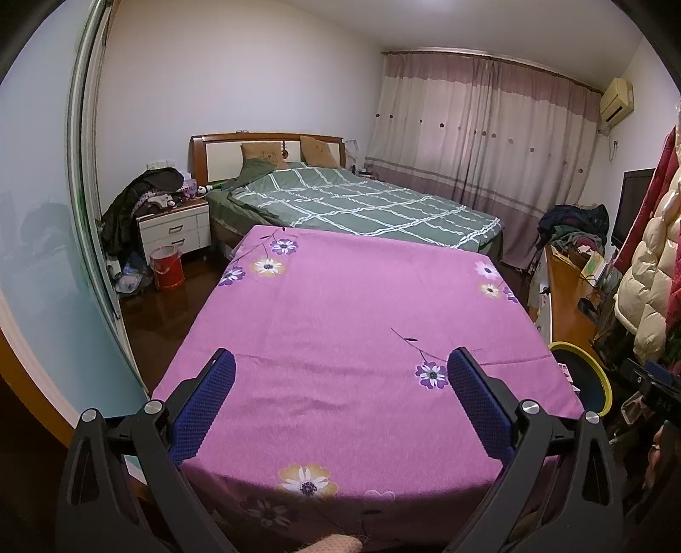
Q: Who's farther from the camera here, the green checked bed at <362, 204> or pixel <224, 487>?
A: green checked bed at <362, 204>
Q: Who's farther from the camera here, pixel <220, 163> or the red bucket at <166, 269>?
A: pixel <220, 163>
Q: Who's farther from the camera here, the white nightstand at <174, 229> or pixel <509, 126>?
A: pixel <509, 126>
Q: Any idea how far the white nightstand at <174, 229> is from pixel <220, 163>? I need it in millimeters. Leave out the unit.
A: 788
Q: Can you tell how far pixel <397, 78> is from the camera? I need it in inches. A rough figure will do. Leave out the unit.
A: 111
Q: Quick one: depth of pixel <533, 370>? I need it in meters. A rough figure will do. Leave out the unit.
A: 0.32
